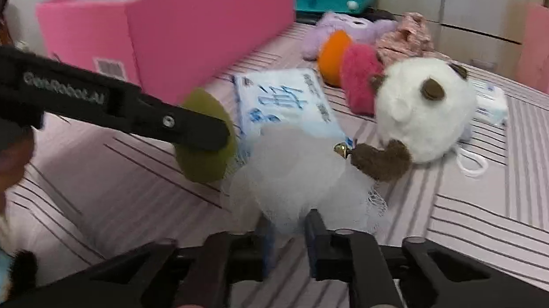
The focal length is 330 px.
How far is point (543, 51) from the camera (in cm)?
59.9
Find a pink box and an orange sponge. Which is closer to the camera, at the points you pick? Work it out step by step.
Pink box: at (165, 23), depth ≈ 24.5 cm
Orange sponge: at (334, 47), depth ≈ 29.5 cm
Depths: 24.5 < 29.5
Closer: pink box
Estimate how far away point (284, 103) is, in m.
0.26
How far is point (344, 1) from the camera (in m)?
0.86
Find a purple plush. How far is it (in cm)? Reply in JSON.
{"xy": [363, 31], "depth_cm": 35.7}
